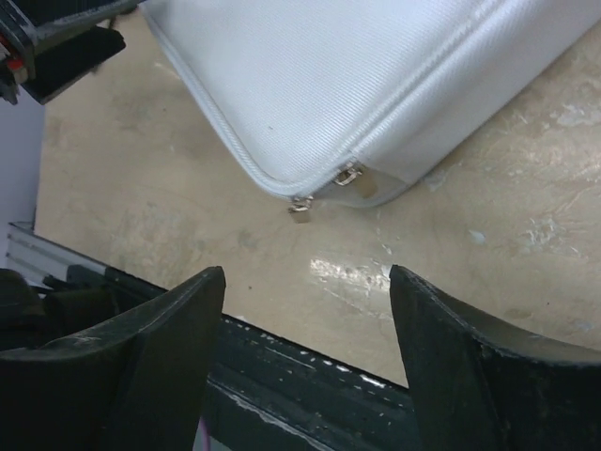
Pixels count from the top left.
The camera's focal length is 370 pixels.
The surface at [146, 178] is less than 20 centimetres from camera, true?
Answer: No
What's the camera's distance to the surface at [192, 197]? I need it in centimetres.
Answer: 35.5 centimetres
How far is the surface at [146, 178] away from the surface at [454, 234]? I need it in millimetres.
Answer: 317 millimetres
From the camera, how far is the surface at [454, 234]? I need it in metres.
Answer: 0.230 metres
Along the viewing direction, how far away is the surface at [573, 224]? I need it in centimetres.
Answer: 19.7 centimetres
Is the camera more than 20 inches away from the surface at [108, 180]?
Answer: No
